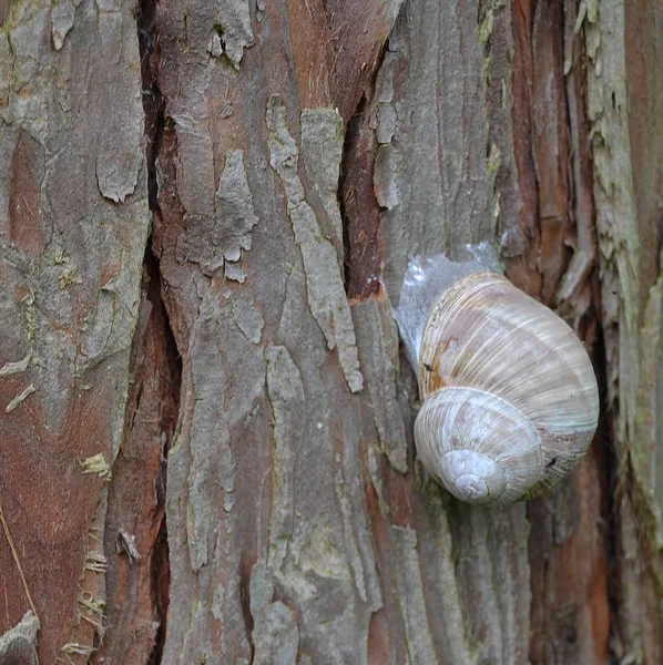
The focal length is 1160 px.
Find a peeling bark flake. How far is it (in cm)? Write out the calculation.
Position in the image: (314, 251)
Endpoints: (269, 98), (356, 390)
Span in pixels = sqrt((356 - 269)**2 + (390 - 98)**2) = 305 px
Physical span ~ 5.4 cm
Depth = focal length * physical span / span in pixels = 1160 * 5.4 / 305 = 20.5 cm
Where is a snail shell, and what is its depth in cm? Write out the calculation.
Position in the image: (501, 394)
Endpoints: (486, 272), (514, 500)
Span in pixels = sqrt((514 - 486)**2 + (500 - 272)**2) = 230 px
Physical span ~ 4.0 cm
Depth = focal length * physical span / span in pixels = 1160 * 4.0 / 230 = 20.2 cm
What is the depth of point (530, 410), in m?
0.20
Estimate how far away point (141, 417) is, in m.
0.20
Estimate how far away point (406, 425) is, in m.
0.21
